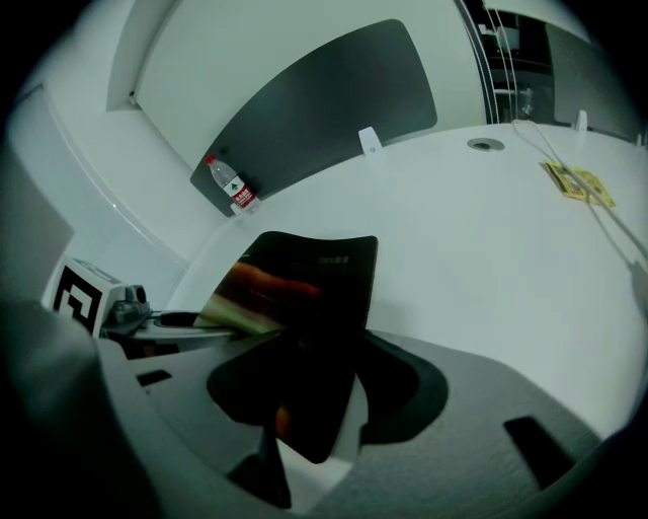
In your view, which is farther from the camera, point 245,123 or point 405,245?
point 245,123

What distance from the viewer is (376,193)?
0.676 feet

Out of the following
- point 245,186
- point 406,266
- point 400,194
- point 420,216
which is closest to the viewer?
point 406,266

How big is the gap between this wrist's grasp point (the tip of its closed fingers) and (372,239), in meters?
0.10

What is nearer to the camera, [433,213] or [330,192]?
[433,213]

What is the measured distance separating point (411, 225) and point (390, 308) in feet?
0.29

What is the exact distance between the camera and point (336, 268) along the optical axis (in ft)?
0.44

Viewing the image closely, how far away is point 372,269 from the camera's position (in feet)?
0.42

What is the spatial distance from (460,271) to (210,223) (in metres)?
1.01

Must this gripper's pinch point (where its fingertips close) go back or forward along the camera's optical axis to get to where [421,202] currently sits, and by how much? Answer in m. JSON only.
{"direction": "forward", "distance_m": 0.046}

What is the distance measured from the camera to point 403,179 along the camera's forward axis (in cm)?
19.3

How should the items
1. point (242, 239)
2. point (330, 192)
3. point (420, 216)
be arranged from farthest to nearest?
point (242, 239), point (330, 192), point (420, 216)

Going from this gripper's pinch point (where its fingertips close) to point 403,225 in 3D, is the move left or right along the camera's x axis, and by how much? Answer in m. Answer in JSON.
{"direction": "right", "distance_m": 0.089}

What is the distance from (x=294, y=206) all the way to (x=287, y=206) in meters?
0.04

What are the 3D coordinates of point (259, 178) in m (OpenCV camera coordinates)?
(-0.211, -0.243, 0.436)

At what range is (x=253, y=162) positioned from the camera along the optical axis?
15.25 inches

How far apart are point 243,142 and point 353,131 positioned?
296mm

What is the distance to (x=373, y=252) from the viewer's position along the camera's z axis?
132 millimetres

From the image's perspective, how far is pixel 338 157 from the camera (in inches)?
13.55

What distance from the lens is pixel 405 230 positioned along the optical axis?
5.63 inches

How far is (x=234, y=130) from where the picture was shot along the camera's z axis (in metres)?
0.30

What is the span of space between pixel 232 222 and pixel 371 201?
1.966ft

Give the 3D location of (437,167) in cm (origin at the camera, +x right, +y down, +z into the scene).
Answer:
(16.3, -12.6, 17.3)

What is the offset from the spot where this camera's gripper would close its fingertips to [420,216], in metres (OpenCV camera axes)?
(0.107, -0.093, 0.036)

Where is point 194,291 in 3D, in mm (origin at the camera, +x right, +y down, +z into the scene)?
(-386, 109, 362)

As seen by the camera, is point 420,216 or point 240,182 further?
point 240,182

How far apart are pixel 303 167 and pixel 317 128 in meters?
0.12
